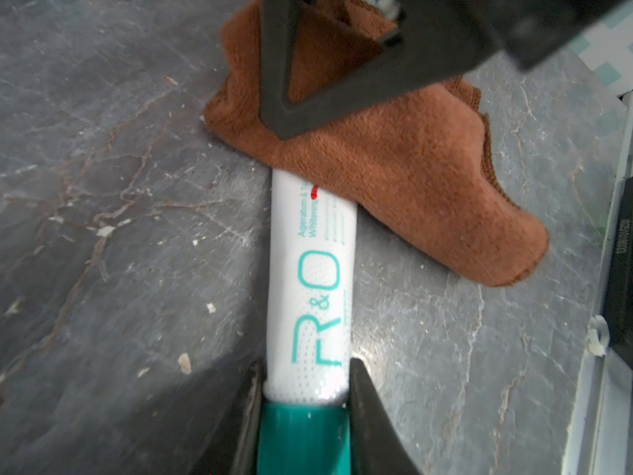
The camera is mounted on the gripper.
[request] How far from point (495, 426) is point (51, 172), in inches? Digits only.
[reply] 8.5
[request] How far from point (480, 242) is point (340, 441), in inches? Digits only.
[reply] 3.8
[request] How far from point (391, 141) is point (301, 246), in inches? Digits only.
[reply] 2.1
